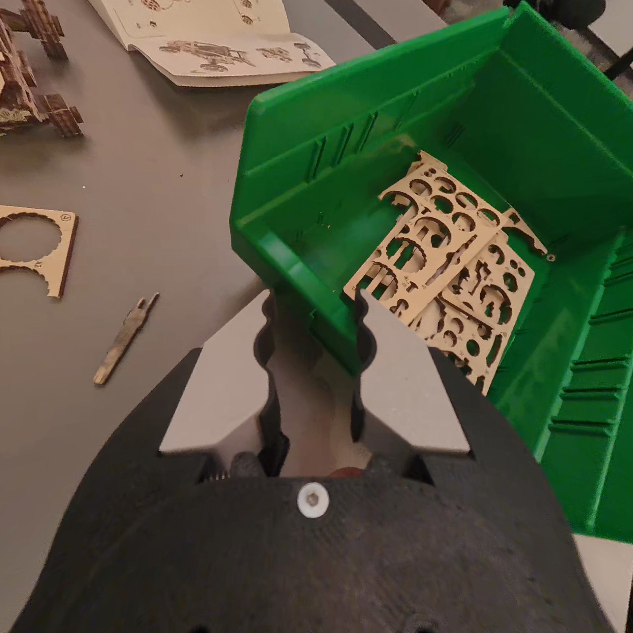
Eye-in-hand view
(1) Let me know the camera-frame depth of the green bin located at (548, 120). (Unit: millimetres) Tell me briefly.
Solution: That's 224 millimeters.
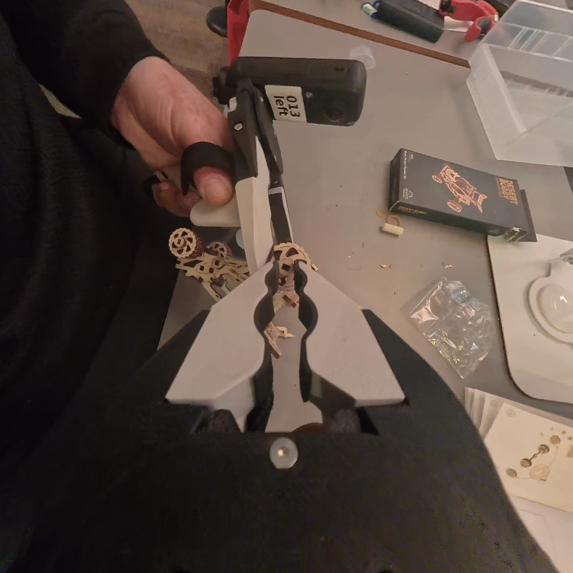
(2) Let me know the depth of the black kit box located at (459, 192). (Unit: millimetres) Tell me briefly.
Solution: That's 323 millimeters.
